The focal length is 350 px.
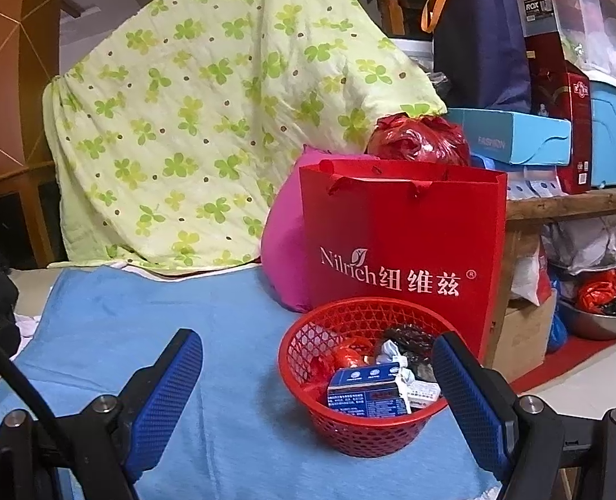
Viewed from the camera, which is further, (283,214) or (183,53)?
(183,53)

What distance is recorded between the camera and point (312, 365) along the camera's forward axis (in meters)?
0.460

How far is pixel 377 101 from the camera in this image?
2.563 ft

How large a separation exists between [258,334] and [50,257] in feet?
3.200

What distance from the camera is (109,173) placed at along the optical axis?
3.700 ft

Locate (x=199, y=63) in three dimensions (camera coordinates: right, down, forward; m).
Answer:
(-0.416, -0.705, 1.133)

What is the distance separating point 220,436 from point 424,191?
1.478ft

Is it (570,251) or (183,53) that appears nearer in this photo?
(570,251)

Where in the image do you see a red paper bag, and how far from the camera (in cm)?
(401, 257), 49.3 cm

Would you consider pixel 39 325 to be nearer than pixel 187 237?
Yes

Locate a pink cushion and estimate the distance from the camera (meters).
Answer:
(283, 257), 0.784 meters

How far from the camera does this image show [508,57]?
645 millimetres

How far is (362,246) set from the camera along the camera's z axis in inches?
20.67

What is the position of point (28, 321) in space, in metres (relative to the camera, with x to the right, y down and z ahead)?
(-0.833, 0.223, 0.764)

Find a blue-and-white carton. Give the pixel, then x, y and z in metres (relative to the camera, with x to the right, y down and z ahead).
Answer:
(367,392), at (0.068, 0.165, 0.372)

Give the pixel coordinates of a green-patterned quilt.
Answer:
(207,111)

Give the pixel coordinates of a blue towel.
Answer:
(224, 403)

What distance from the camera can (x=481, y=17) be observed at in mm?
605

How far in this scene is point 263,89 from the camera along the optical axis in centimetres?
102.3

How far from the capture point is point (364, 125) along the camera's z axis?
805mm

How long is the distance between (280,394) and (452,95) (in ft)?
2.636

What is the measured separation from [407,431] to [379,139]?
55.9 centimetres
